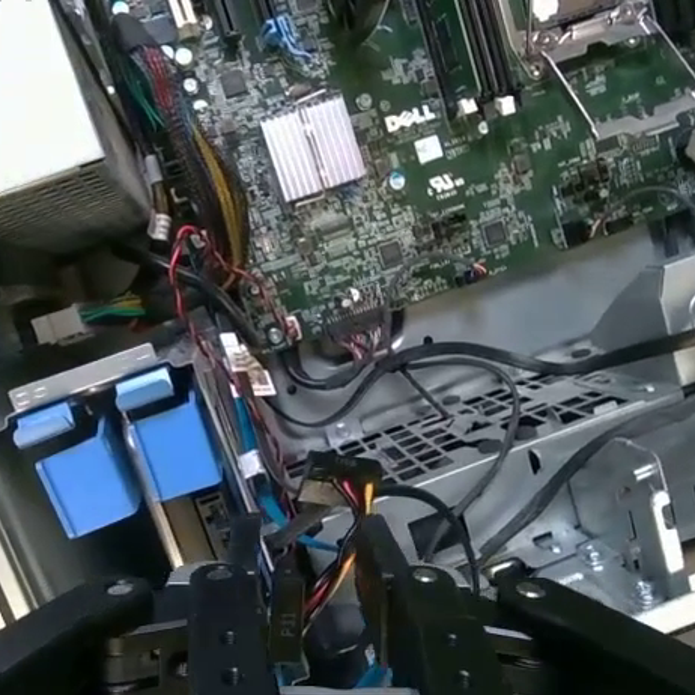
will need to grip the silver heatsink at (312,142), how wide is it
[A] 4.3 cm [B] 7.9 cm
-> [A] 4.3 cm
